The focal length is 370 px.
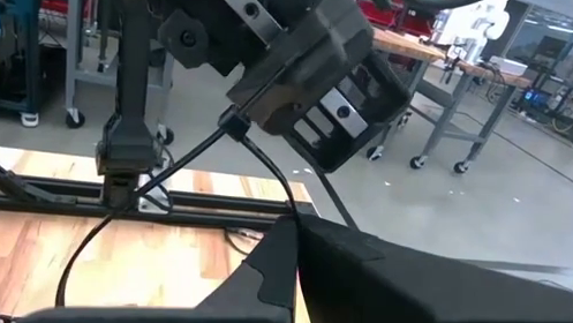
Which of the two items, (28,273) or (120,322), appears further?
(28,273)

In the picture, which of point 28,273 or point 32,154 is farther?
point 32,154

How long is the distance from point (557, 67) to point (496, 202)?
12.783 feet

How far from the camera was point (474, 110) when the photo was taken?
13.775 feet

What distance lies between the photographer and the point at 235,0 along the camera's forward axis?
0.149 metres

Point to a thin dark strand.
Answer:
(195,154)

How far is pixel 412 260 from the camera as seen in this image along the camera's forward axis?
2.45 inches

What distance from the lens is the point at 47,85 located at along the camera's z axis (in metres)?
2.763

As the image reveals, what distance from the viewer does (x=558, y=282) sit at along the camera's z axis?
256.9cm

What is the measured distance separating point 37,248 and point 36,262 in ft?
0.086

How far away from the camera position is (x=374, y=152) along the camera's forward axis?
340.7 centimetres

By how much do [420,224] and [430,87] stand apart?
1368 mm

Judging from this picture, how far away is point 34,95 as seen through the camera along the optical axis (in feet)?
7.230

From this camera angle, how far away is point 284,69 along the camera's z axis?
149mm

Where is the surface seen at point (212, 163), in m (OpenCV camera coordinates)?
(-0.506, 0.013, 2.505)

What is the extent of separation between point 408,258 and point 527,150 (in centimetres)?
604.6

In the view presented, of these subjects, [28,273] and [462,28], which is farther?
[462,28]

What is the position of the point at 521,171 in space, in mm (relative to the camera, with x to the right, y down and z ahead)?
(2607, 112, 4340)
